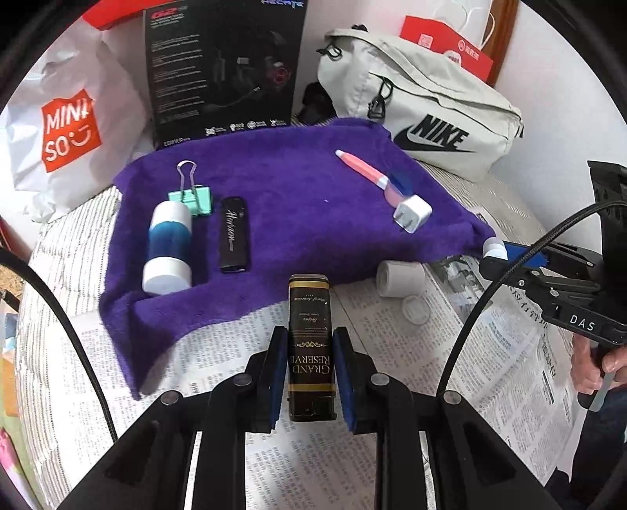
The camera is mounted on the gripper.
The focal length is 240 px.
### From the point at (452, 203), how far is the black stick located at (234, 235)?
22.5 centimeters.

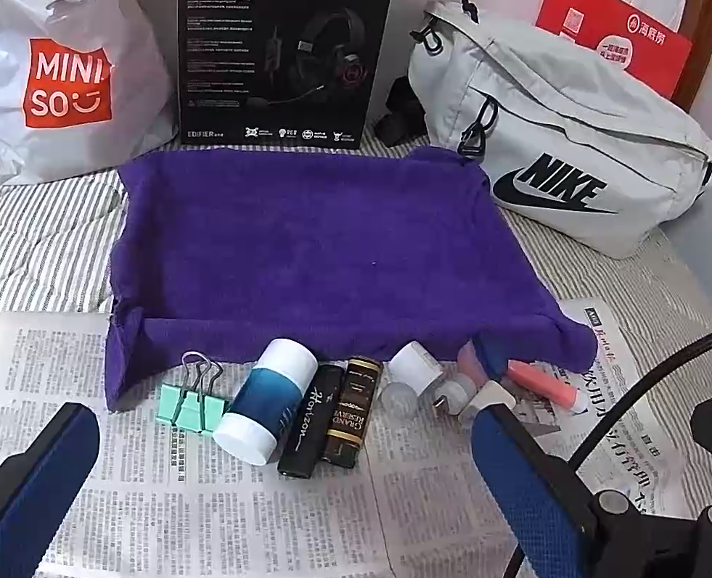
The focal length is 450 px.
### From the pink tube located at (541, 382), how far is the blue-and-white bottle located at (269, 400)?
20.9 centimeters.

